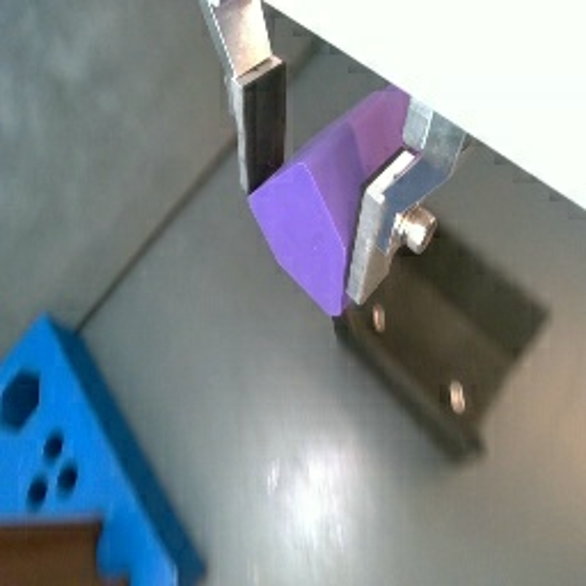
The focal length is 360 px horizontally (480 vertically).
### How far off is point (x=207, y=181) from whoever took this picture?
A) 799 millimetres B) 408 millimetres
B)

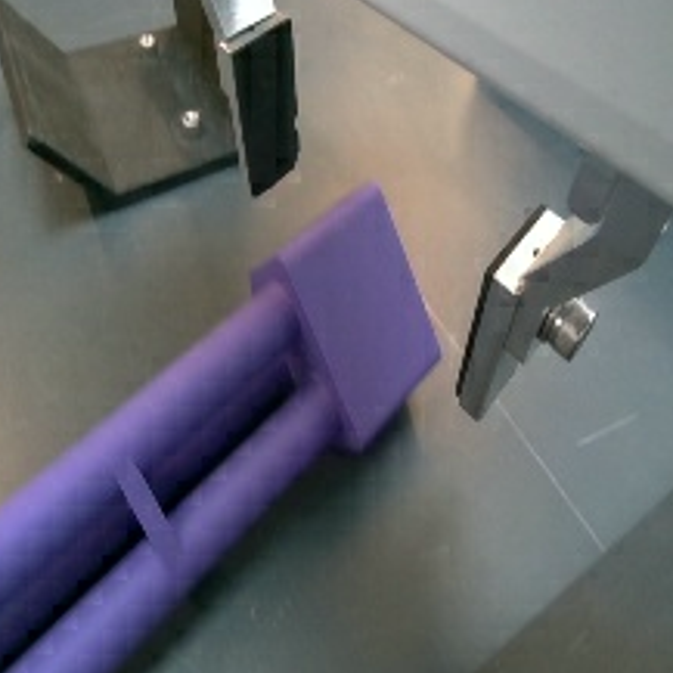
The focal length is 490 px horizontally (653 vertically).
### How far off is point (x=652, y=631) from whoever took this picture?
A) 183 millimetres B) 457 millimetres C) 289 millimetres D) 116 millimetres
D)

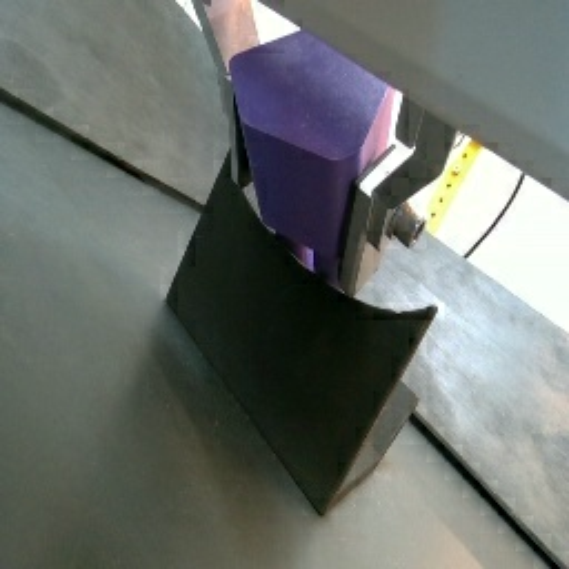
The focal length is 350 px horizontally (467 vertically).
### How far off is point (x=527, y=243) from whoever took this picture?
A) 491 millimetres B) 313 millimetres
A)

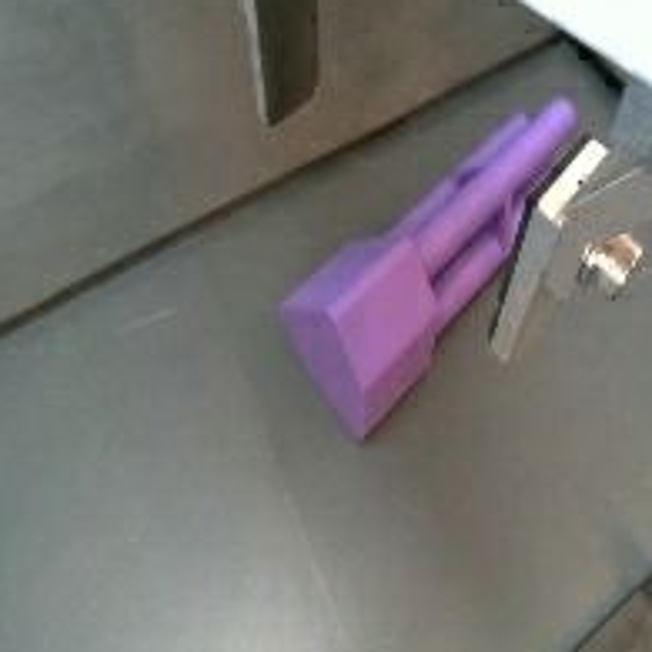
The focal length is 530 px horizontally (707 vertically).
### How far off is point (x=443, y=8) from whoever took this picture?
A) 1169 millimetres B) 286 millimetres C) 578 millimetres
B)

